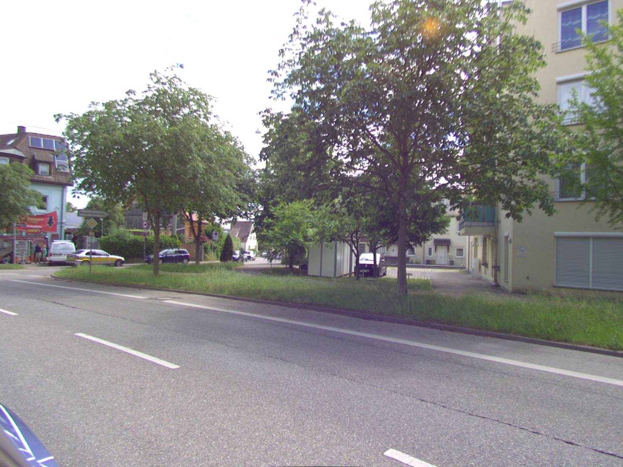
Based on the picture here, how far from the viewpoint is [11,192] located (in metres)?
28.5

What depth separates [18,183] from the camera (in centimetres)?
2944

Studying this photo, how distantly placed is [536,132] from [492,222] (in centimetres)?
1146

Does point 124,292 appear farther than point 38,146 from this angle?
No

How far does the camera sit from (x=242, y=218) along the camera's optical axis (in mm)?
29314

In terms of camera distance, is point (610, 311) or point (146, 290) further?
point (146, 290)

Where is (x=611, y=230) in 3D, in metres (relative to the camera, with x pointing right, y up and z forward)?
(10.88, 0.12, 13.79)

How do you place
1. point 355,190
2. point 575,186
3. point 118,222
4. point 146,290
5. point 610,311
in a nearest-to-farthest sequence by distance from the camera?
point 610,311
point 355,190
point 575,186
point 146,290
point 118,222

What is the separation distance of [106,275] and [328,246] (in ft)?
36.2

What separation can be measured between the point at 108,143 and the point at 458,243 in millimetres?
38436

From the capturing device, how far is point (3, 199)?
28705mm

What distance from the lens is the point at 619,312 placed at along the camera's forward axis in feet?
24.4

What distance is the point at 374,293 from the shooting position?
11869 mm

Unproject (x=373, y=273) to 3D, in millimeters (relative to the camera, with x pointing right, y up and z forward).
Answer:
(3499, -2184, 21841)

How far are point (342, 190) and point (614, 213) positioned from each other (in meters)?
8.15

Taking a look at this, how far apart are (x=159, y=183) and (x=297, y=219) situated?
742 centimetres

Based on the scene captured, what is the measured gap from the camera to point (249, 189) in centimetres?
2827

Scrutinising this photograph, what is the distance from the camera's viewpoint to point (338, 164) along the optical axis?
1283cm

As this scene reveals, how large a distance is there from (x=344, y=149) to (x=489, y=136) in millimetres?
4094

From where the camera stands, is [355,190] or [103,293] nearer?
[355,190]

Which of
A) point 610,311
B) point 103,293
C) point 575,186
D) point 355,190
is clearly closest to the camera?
point 610,311

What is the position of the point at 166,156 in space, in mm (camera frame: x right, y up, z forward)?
(-5260, 2718, 14279)

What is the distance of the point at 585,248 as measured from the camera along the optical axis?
14.3 metres
